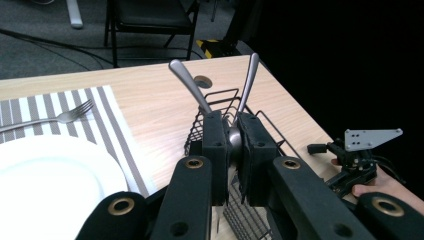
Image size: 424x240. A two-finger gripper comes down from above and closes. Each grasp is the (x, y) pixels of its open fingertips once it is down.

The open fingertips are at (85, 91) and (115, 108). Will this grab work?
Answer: No

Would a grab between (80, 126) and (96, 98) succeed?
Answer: Yes

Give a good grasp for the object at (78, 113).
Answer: [[79, 104], [85, 120]]

